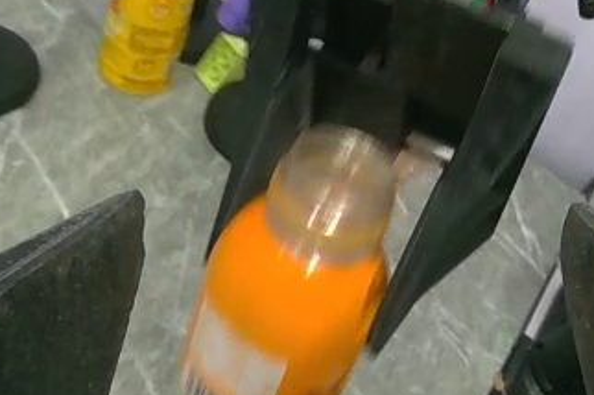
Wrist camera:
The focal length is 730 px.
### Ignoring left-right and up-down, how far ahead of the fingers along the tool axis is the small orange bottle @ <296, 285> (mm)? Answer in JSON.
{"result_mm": 25}

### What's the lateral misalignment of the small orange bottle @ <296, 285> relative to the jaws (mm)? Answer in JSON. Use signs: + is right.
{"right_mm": -21}

